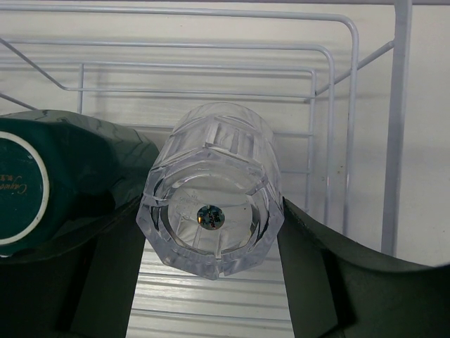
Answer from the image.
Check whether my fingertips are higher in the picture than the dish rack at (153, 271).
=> yes
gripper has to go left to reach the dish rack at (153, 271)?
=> yes
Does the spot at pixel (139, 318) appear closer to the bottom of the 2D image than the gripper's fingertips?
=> yes
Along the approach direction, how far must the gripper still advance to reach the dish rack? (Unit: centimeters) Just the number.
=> 0.6
